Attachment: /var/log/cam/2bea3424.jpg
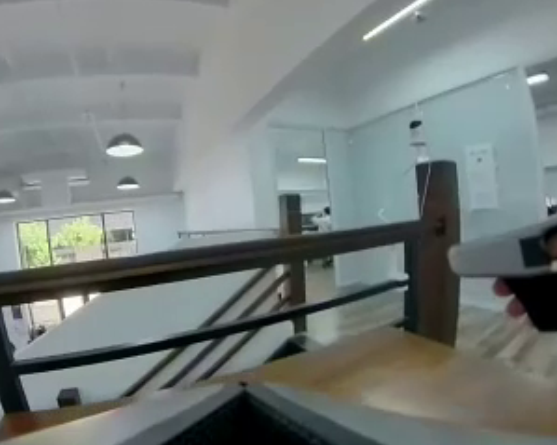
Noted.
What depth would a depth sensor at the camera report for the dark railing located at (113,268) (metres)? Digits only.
0.54
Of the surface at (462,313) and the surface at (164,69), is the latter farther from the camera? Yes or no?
Yes.
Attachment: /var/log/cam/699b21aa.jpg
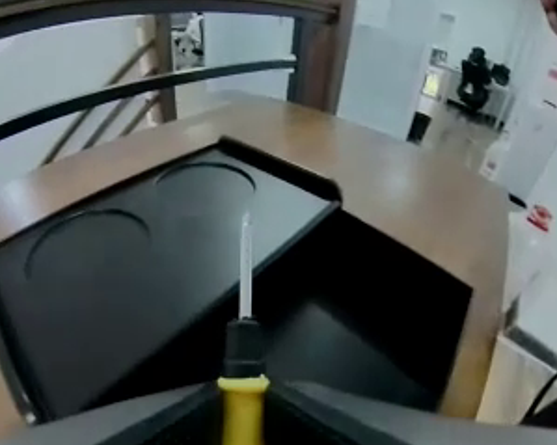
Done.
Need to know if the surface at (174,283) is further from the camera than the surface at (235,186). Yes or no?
No.
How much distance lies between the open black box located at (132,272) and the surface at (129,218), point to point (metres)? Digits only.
0.05
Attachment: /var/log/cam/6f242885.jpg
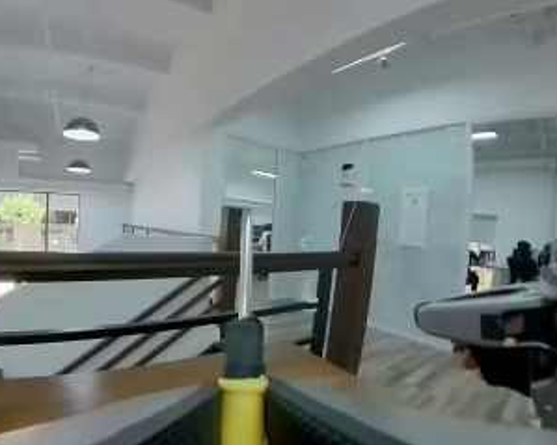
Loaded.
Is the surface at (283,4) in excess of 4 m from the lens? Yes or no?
No.
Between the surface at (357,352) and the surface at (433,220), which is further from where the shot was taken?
surface at (433,220)
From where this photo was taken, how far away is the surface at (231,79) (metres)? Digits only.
2.54
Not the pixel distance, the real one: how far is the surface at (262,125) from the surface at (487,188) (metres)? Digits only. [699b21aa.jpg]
0.42
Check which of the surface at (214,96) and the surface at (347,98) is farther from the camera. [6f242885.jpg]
surface at (347,98)
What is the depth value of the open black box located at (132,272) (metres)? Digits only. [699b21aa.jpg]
0.13
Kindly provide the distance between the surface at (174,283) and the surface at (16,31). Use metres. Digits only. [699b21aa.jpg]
0.52
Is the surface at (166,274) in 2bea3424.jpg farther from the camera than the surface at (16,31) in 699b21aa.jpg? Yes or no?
Yes.
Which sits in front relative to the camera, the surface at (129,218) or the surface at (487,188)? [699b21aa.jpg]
surface at (129,218)
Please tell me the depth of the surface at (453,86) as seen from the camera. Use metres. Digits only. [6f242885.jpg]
2.84
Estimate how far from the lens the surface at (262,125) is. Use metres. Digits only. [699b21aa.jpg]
0.53
